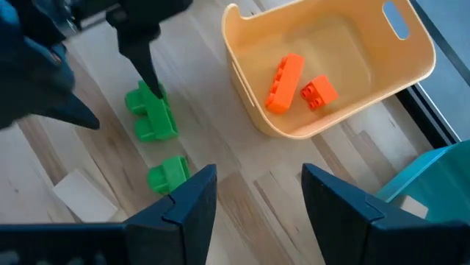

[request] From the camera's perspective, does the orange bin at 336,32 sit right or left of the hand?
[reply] Right
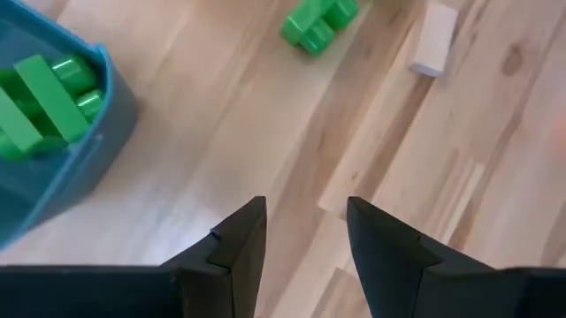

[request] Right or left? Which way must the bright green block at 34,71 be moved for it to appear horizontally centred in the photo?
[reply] Right
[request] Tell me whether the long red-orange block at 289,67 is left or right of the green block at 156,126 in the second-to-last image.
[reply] Right
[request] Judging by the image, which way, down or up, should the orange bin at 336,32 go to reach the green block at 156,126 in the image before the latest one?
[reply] Down
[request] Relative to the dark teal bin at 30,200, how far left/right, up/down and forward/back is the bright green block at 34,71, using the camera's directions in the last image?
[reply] 1.0 in to the right, then 3.7 in up, then 1.0 in back
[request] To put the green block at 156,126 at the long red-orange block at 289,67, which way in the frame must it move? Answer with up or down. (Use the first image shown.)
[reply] Up
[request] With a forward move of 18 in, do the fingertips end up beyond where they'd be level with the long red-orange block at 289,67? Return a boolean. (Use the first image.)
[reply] True
